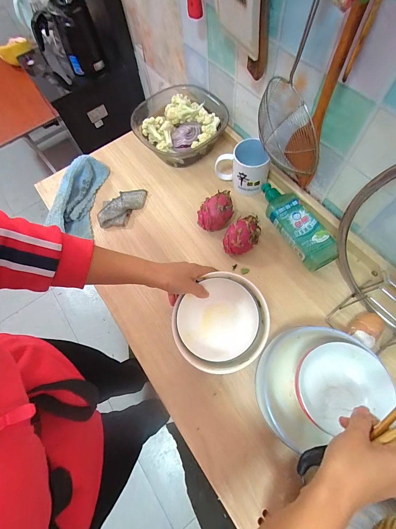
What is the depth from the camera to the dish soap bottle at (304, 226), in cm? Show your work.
Edges: (266, 183), (329, 263)
True size parallel to the image plane ≈ 21.5 cm
Size in the image = √((329 - 266)² + (263 - 183)²) = 102 px
Focal length ≈ 260 px
Depth = focal length × true size / size in the image = 260 × 21.5 / 102 = 54.8 cm
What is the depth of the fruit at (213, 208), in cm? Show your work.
Edges: (218, 191), (218, 230)
True size parallel to the image plane ≈ 8.7 cm
Size in the image = 230 - 191 = 39 px
Depth = focal length × true size / size in the image = 260 × 8.7 / 39 = 58.0 cm
